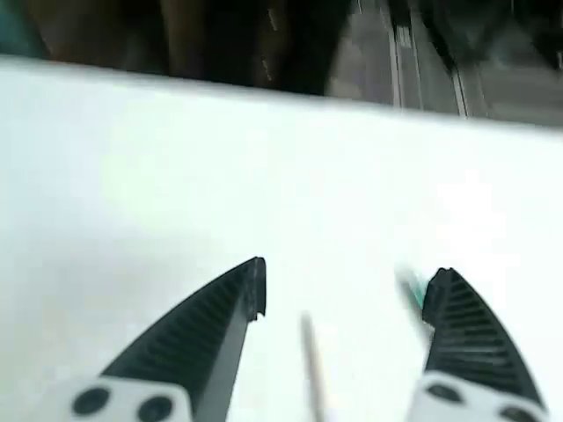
How much distance separates the camera from the point at (413,321), in m? Round it. Number only. -> 0.28
Distance to the point at (338,148) exceeds distance to the point at (331,389) by how much, in m? Round it. Number only. -> 0.10
The point at (331,389) is how far from the point at (376,236), in m? Round it. Number only. -> 0.12
Using depth, how far is the point at (133,259) from the point at (413,321), in m? Round it. Number only. -> 0.20
